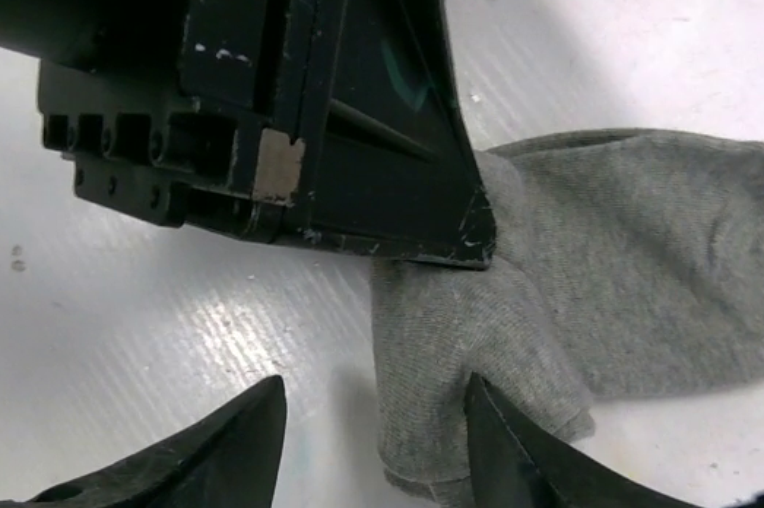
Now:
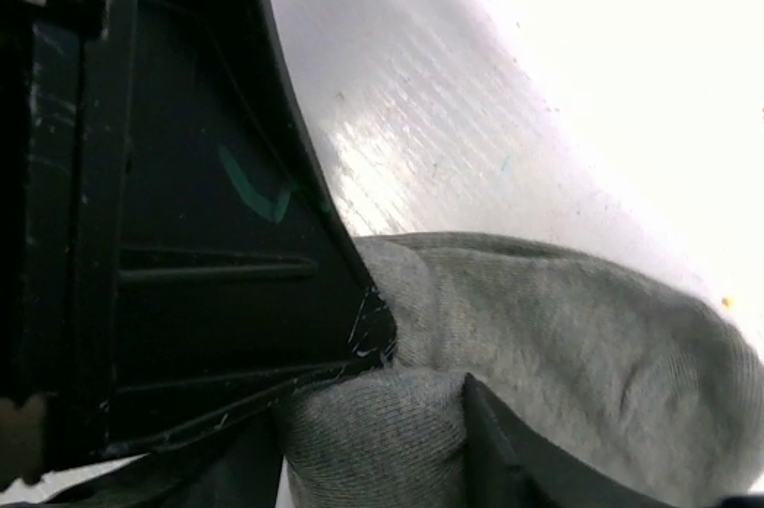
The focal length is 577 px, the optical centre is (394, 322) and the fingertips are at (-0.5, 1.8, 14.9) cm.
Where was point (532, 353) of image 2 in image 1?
[619, 233]
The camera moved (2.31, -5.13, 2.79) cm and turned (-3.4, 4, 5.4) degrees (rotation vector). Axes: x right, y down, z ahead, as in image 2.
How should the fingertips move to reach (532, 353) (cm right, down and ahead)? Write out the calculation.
Same point in image 1: (619, 233)
Lens distortion: small
Corrected for the turn = (619, 233) rotated by (3.4, -4, -5.4) degrees = (565, 181)
Parallax in y = 181 - 353 = -172 px
Pixels from centre = 181 - 322 = -141 px
Depth = (focal length * move down - pixels from centre * move ahead) / parallax = (577 * (-5.13) - (-141) * 2.79) / (-172) = (-2960.01 - (-393.39)) / (-172) = -2566.62 / (-172) = 14.9 cm
Right of the camera = (x - centre x) * depth / focal length = (532 - 394) * 14.9 / 577 = 3.6 cm
Down from the camera = (y - centre y) * depth / focal length = (353 - 322) * 14.9 / 577 = 0.8 cm
From the fingertips = (right, down, depth) - fingertips = (3.6, 0.8, 14.9) - (-0.5, 1.8, 14.9) = (4.1, -1.0, 0.0) cm
Between the fingers? maybe
